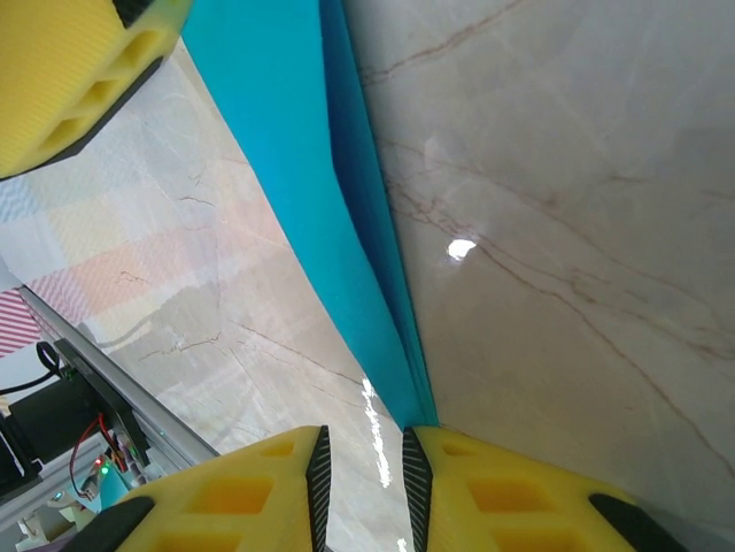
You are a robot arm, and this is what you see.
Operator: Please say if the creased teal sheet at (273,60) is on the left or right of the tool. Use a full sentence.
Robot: With respect to the fingers, the creased teal sheet at (273,60) is located on the left.
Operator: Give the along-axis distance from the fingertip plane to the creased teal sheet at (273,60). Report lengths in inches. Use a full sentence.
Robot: The creased teal sheet at (273,60) lies ahead of the gripper tips, along the gripper axis, by 0.5in.
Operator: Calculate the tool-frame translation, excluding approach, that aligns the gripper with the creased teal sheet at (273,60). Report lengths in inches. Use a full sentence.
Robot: To line the gripper up with the creased teal sheet at (273,60) in its own frame, it should move 0.6in to the left and 2.8in up.
